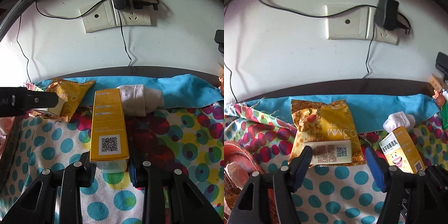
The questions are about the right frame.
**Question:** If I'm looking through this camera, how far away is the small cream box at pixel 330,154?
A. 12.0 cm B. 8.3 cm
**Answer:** A.

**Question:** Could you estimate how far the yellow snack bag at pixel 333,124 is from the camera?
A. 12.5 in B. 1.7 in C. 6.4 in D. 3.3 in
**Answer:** C.

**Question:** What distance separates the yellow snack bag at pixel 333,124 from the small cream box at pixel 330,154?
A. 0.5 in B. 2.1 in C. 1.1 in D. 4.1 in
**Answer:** B.

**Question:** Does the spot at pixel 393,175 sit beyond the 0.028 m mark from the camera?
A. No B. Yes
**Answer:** B.

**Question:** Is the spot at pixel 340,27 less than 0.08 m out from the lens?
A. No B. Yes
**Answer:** A.

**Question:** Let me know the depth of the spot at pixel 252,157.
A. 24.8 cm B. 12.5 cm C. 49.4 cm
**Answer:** B.

